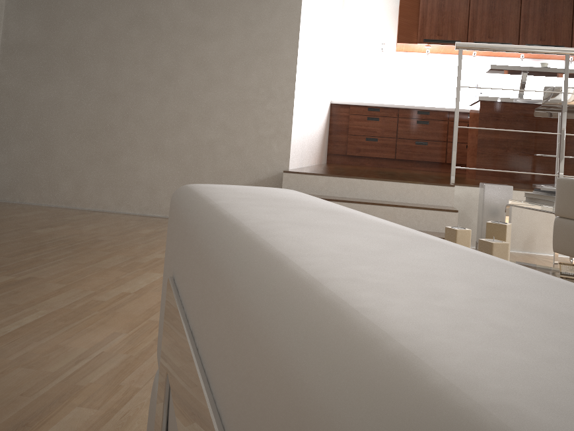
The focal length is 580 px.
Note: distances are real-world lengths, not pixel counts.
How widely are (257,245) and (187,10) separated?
4.48 m

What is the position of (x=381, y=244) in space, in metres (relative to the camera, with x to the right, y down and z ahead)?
(0.05, 0.02, 0.32)

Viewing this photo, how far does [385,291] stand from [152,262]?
2.86 m

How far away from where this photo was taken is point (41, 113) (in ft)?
15.4

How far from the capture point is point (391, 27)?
7627 mm

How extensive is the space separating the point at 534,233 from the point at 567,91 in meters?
1.05

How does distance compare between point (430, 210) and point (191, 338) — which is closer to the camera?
point (191, 338)

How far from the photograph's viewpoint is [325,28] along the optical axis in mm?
5938

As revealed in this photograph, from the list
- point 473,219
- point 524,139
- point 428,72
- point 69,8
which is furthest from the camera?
point 428,72

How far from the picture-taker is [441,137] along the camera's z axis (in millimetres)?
7058

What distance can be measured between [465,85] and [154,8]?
15.2 feet

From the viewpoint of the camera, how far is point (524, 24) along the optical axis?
22.1 feet

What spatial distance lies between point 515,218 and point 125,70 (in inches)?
126

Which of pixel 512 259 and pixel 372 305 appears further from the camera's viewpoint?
pixel 512 259

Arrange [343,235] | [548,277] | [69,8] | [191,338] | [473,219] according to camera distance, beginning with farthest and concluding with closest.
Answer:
[69,8], [473,219], [191,338], [343,235], [548,277]

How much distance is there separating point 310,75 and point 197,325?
4905mm

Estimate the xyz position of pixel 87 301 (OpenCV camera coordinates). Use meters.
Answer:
(-0.74, 0.31, 2.24)

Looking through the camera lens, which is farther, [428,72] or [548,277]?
[428,72]

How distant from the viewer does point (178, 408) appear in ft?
1.33

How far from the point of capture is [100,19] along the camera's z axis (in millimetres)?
4535

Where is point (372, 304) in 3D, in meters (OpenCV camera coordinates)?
(0.03, 0.03, 0.20)

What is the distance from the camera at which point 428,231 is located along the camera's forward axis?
378 cm

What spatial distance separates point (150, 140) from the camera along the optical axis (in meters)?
4.57
